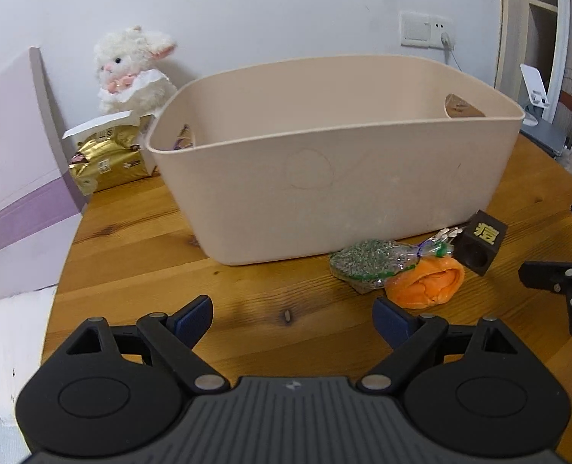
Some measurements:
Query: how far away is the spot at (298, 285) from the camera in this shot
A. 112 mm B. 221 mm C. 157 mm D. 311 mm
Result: B
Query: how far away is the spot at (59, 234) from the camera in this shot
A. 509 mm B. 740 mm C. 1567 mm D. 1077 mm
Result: A
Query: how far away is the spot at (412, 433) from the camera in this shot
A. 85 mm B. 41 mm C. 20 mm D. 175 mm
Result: B
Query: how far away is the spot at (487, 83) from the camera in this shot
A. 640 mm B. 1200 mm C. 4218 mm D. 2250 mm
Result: A
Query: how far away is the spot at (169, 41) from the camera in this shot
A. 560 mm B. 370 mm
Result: B
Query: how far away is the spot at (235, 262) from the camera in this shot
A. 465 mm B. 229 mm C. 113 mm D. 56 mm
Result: B
